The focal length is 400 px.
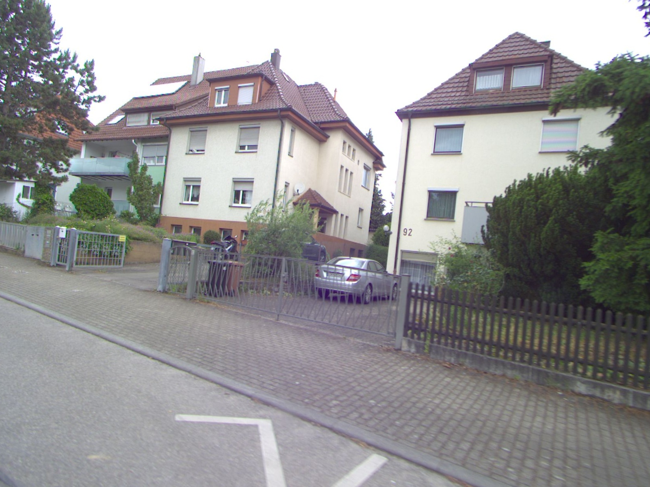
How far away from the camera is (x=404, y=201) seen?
58.3 feet

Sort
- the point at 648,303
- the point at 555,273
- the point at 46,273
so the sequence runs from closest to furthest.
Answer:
the point at 648,303
the point at 555,273
the point at 46,273

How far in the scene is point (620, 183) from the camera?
8194mm

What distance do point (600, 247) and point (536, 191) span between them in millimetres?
2459

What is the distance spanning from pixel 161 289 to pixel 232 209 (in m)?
12.5

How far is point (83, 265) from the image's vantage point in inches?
531

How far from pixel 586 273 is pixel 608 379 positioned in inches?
150

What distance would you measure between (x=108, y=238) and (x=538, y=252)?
13559 millimetres

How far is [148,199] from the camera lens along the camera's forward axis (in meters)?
23.5

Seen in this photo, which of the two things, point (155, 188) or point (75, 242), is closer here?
point (75, 242)

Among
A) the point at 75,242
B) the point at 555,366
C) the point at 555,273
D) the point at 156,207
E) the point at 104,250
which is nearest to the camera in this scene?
the point at 555,366

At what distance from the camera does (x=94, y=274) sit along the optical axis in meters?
12.0

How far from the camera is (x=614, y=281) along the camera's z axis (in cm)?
685

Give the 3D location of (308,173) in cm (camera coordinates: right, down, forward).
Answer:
(-100, -388, 2336)

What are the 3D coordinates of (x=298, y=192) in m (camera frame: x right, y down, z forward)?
(-1.47, -2.65, 21.84)

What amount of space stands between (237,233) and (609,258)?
17.5m

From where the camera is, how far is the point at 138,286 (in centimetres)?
1049

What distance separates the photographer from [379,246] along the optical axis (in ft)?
75.6

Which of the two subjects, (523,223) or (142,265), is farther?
(142,265)

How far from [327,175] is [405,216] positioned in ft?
24.9

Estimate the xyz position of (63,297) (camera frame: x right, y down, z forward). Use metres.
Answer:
(-5.37, 1.07, 8.11)

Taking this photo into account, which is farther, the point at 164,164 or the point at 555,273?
the point at 164,164

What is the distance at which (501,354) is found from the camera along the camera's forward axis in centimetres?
618
